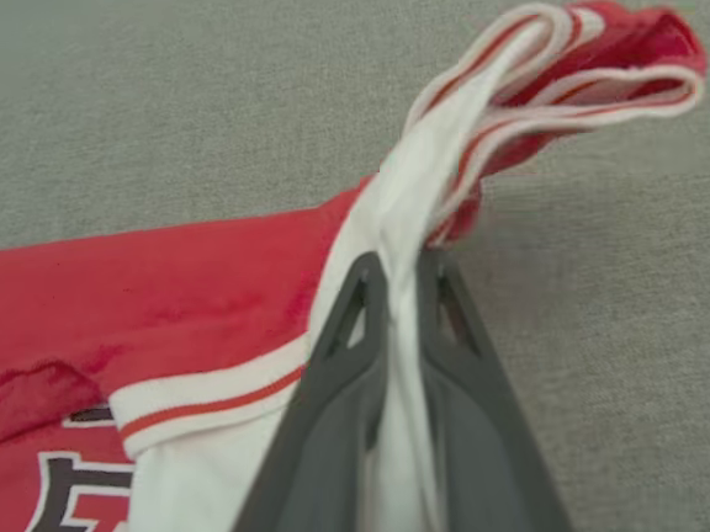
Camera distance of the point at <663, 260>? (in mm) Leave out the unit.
174
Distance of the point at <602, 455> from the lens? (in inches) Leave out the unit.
6.0
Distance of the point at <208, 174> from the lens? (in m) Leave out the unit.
0.233
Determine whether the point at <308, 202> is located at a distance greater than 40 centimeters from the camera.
no
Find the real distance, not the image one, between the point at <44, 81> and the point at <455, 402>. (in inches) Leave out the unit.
11.9
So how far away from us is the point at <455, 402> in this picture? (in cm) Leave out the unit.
7.4
